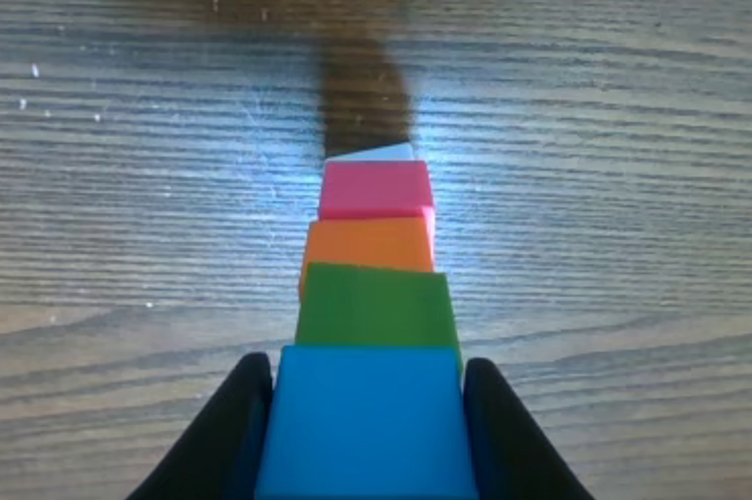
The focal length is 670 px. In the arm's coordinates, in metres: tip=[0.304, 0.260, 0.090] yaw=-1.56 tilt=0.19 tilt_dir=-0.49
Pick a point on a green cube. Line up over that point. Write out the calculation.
Green cube: at (372, 305)
Going straight down, the gripper lands at: (369, 386)
Gap right in the image ≈ 0.001 m
Gap up in the image ≈ 0.000 m
Image right, in the arm's axes = (cos(yaw), sin(yaw)) = (cos(-1.56), sin(-1.56)) = (0.011, -1.000)
Image up, in the arm's axes = (-sin(yaw), cos(yaw)) = (1.000, 0.011)
Move = gap right × image right + gap up × image up = 0.001 × (0.011, -1.000) + 0.000 × (1.000, 0.011) = (0.000, -0.001) m
Target = tip + move = (0.304, 0.260) + (0.000, -0.001) = (0.304, 0.259) m
Distance to move = √(0.000² + (-0.001)²) = 0.001 m
Lined up before moving (within 0.02 m)? 0.001 < 0.02, so yes
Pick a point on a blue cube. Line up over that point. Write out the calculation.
Blue cube: at (368, 474)
Going straight down, the gripper lands at: (369, 386)
Gap right in the image ≈ 0.000 m
Gap up in the image ≈ 0.002 m
Image right, in the arm's axes = (cos(yaw), sin(yaw)) = (cos(-1.56), sin(-1.56)) = (0.011, -1.000)
Image up, in the arm's axes = (-sin(yaw), cos(yaw)) = (1.000, 0.011)
Move = gap right × image right + gap up × image up = 0.000 × (0.011, -1.000) + 0.002 × (1.000, 0.011) = (0.002, 0.000) m
Target = tip + move = (0.304, 0.260) + (0.002, 0.000) = (0.306, 0.260) m
Distance to move = √(0.002² + 0.000²) = 0.002 m
Lined up before moving (within 0.02 m)? 0.002 < 0.02, so yes
